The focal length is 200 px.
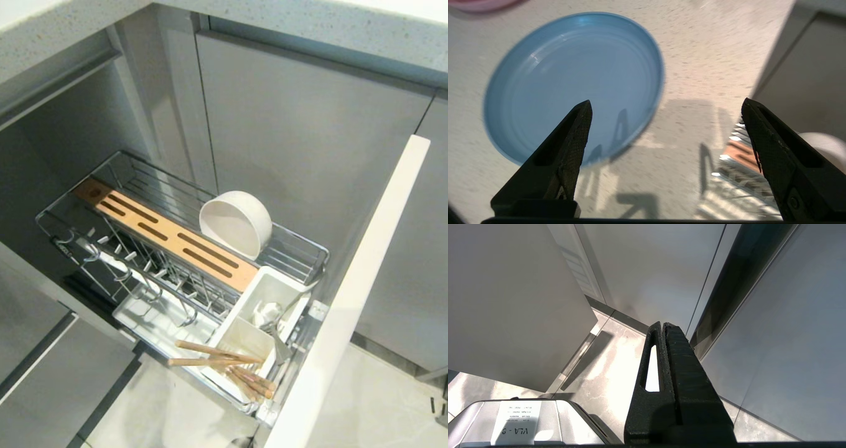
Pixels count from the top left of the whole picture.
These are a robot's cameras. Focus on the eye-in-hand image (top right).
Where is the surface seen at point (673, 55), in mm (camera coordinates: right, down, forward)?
(34, -76, 265)

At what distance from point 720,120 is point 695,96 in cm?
4.0

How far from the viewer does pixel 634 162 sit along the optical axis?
0.21m

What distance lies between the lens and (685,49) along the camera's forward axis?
0.27 meters

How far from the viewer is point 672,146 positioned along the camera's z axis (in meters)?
0.21

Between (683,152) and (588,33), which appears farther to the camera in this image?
(588,33)

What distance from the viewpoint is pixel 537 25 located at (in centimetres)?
35.1

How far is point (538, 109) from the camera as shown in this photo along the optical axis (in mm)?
258

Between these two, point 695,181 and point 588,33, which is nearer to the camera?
point 695,181

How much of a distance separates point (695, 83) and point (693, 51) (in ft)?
0.16

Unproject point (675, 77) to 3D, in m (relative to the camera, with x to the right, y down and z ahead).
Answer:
(0.035, -0.045, 0.248)

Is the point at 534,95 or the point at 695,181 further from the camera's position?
the point at 534,95

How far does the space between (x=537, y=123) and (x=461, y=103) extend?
0.14 m

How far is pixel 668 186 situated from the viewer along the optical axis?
193mm

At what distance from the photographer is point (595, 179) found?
207 mm

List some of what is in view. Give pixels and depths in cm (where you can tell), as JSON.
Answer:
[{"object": "speckled pale worktop", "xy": [703, 49], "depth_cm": 26.1}, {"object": "pink dish", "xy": [482, 4]}, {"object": "pale blue plate", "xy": [572, 83]}]

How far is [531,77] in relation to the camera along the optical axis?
0.28 meters

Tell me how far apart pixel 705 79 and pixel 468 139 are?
0.31 m
